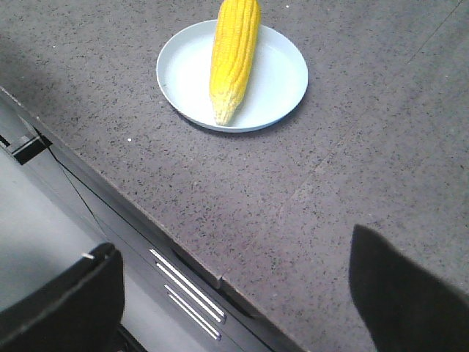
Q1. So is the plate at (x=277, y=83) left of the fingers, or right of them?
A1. right

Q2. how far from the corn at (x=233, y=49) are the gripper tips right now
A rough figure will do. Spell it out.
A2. thirty-four centimetres

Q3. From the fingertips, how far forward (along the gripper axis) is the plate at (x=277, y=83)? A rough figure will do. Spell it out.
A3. thirty-six centimetres

